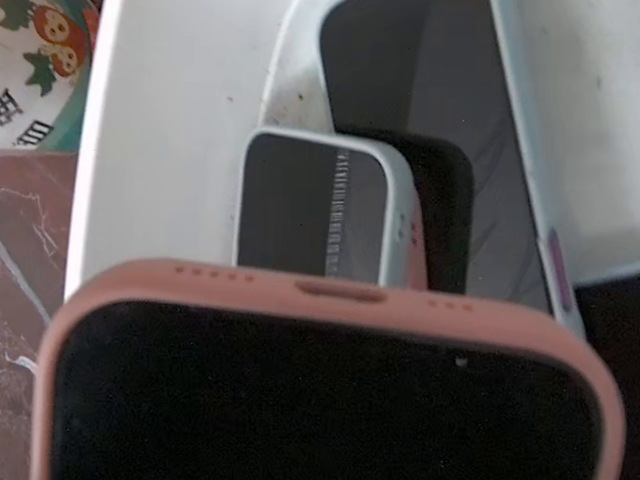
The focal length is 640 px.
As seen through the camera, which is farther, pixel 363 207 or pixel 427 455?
pixel 363 207

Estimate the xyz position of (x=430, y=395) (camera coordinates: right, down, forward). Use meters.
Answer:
(0.013, 0.017, 0.079)

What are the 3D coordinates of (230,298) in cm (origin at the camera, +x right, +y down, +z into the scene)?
(-1.1, 0.6, 7.6)

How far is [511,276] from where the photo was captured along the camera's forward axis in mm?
180

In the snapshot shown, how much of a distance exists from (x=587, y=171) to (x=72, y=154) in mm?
261

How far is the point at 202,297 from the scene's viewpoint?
76 mm

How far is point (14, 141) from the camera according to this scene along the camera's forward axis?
0.300 metres

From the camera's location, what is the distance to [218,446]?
0.081m

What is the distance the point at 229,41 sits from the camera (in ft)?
0.720

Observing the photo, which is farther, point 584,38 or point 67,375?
point 584,38

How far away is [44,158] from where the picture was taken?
35.6cm

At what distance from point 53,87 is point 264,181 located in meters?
0.132

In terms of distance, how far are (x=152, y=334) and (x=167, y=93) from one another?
0.491 feet

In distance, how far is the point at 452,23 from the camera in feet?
0.613

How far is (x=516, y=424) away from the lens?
0.265 feet

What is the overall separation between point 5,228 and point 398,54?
0.286 m

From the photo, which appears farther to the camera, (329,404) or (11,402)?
(11,402)

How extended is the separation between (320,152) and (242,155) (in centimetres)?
4.7

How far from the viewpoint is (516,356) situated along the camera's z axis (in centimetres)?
7.8

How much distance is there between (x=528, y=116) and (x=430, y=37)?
0.039m

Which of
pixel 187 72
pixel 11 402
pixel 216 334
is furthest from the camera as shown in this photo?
pixel 11 402

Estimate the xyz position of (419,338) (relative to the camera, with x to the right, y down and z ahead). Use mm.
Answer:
(12, 10, 77)

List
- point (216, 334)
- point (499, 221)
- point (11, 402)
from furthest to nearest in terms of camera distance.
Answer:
point (11, 402) > point (499, 221) > point (216, 334)
